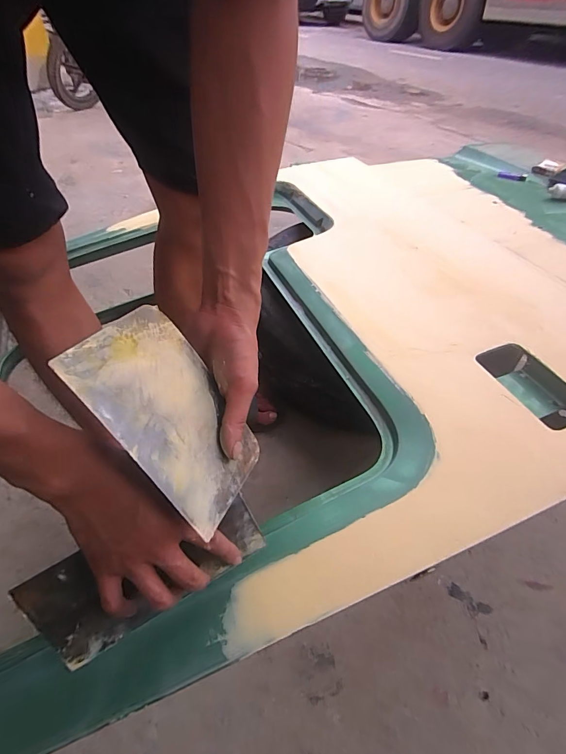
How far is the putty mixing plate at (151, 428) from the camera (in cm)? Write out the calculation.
Opposite edges: (96, 331), (240, 493)
Actual span ~ 17.3 cm
Span in pixels = sqrt((240 - 96)**2 + (493 - 331)**2) = 217 px
Focal length ~ 380 px
Distance = focal length * actual span / span in pixels = 380 * 17.3 / 217 = 30.3 cm
